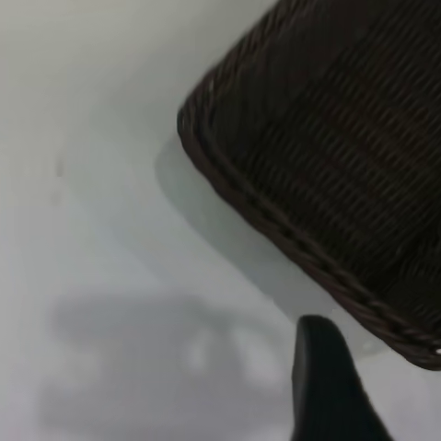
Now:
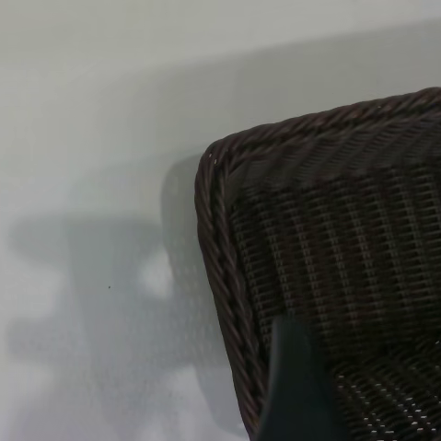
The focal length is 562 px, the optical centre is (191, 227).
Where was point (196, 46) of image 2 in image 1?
out of view
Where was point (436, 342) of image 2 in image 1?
out of view
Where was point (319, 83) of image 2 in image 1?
out of view
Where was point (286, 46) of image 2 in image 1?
out of view
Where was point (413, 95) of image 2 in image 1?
out of view
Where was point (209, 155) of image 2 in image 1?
moved
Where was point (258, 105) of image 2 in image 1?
out of view
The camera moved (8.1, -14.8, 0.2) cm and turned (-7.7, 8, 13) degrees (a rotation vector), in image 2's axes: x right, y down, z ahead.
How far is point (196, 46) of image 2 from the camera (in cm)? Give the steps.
Match in image 1: out of view, so can't triangulate
Estimated depth ≈ 41.4 cm
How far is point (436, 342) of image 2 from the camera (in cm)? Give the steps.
Match in image 1: out of view, so can't triangulate
Estimated depth ≈ 40.3 cm
